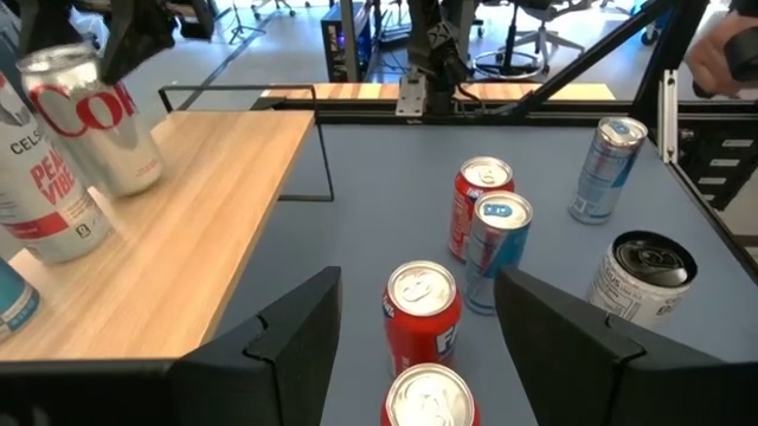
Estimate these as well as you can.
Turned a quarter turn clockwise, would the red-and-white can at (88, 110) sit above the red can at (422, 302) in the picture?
yes

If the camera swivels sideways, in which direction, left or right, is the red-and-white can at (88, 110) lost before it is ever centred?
right

